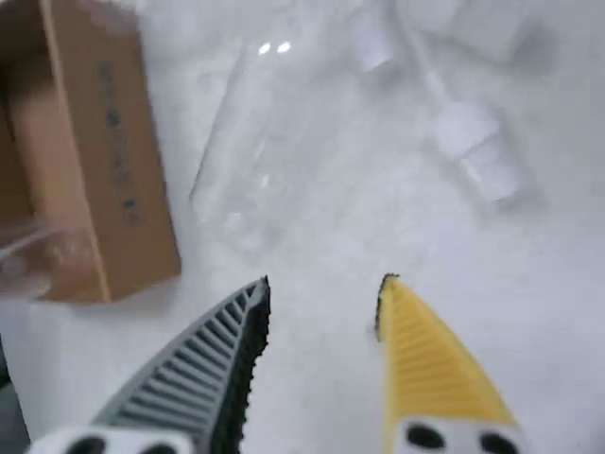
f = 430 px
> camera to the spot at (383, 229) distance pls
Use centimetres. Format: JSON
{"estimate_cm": 20.6}
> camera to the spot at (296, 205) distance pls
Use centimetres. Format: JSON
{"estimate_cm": 23.0}
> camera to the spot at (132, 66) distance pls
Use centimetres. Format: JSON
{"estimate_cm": 24.7}
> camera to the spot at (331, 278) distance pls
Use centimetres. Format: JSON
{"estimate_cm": 22.7}
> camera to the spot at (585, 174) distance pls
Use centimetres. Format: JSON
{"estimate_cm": 15.8}
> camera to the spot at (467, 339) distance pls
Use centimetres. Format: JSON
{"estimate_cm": 19.5}
